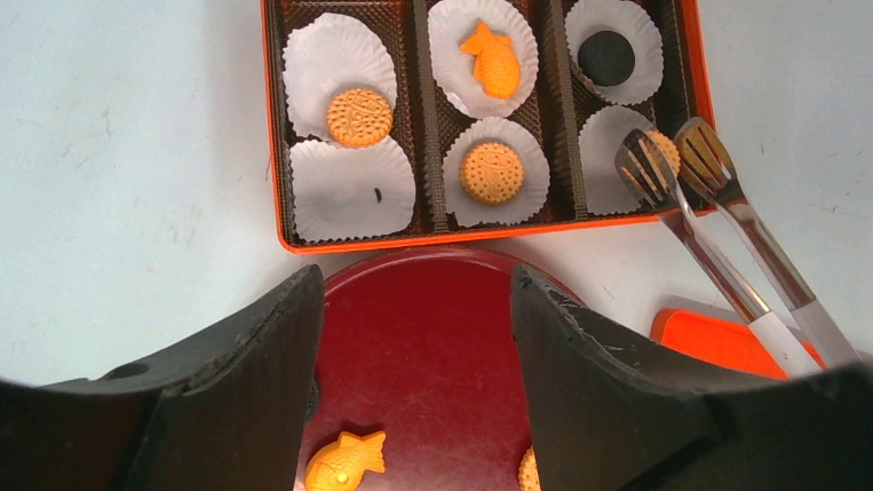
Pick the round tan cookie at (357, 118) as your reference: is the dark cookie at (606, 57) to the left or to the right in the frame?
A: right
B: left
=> A
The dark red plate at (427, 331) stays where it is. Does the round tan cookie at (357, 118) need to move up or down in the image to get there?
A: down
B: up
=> A
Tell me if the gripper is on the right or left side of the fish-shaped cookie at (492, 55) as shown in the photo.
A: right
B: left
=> B
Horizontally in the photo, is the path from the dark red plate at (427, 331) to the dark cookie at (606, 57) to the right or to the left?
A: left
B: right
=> B
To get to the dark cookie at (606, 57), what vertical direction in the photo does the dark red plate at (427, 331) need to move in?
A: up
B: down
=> A
